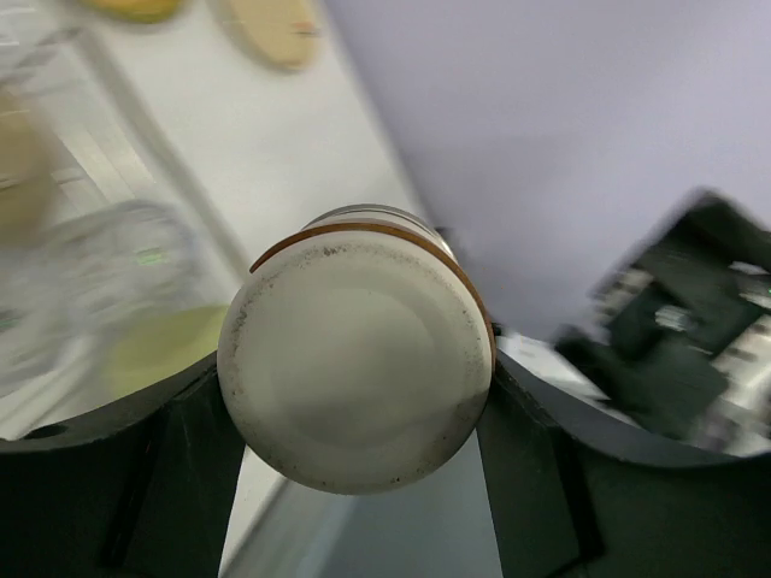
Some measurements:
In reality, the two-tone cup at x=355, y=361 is 0.064 meters wide.
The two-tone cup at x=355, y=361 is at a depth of 0.109 meters.
